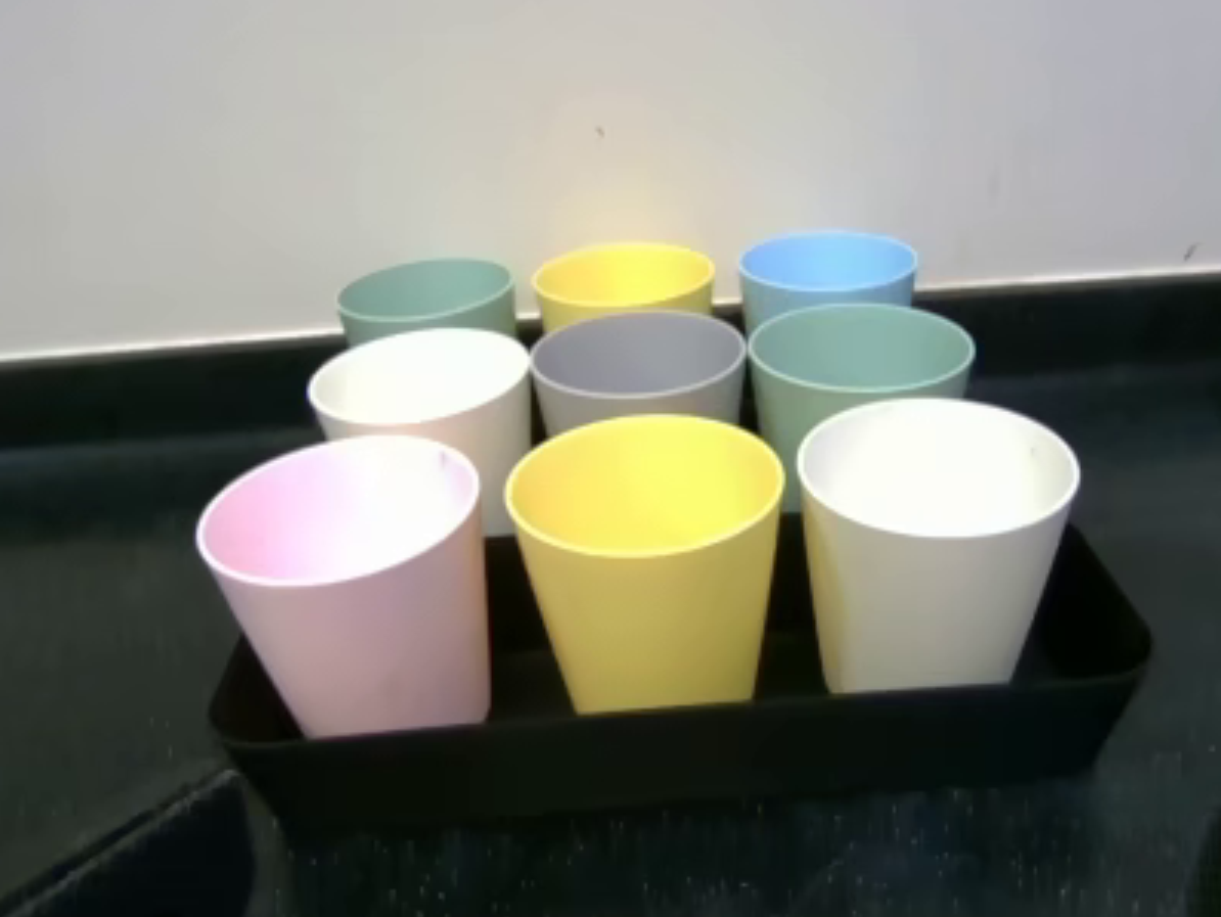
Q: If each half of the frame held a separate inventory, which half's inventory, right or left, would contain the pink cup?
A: Left
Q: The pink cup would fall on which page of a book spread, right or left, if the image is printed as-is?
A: Left
